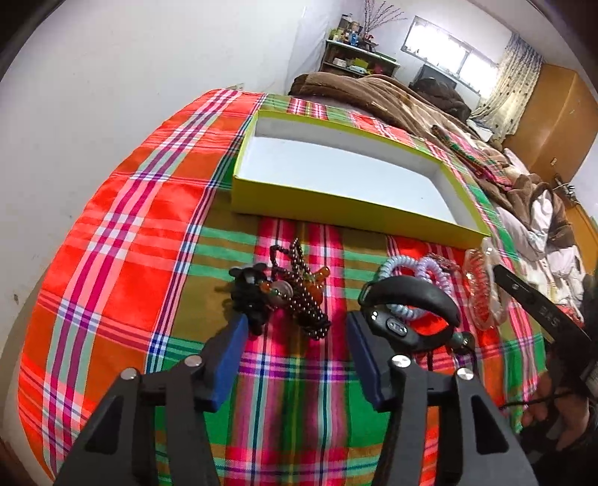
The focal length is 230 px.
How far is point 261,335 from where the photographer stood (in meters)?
0.13

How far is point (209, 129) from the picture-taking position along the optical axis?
9.61 inches

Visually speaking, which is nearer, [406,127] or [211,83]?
[406,127]

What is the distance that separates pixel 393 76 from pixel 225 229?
8.104 feet

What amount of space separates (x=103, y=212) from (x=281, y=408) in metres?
0.20

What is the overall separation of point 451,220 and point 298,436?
0.29 m

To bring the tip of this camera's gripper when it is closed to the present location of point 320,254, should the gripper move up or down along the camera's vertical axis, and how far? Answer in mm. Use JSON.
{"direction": "up", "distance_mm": 37}

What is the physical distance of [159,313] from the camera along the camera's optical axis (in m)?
0.12

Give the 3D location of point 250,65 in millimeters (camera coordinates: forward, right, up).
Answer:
(951, -256, 1093)

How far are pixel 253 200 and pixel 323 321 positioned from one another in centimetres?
9.9

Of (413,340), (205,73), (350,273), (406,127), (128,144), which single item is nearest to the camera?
(413,340)

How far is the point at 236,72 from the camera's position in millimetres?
907

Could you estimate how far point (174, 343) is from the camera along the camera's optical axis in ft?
0.37

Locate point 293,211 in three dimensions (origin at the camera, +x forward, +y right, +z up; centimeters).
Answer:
(17.5, -0.2, 3.5)

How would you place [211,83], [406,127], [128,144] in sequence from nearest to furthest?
[406,127] < [128,144] < [211,83]

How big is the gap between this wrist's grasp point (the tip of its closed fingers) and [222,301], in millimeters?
46

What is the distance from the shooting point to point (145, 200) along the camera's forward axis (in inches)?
6.37

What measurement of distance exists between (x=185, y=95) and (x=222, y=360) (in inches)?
42.87

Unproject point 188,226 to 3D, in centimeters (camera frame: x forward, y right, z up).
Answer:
(15.8, -8.0, 2.3)

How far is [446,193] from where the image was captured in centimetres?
27.0

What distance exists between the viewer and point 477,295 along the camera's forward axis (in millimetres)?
165

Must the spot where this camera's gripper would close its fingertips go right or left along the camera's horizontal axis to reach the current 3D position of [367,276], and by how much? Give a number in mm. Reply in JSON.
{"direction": "right", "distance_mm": 55}

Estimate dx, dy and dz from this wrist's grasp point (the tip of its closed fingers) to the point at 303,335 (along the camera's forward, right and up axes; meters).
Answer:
(0.004, 0.005, -0.013)

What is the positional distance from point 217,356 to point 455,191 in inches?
13.18

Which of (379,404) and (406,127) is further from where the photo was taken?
(406,127)

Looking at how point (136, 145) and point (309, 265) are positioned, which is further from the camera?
point (136, 145)

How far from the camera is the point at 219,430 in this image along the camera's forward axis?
0.09m
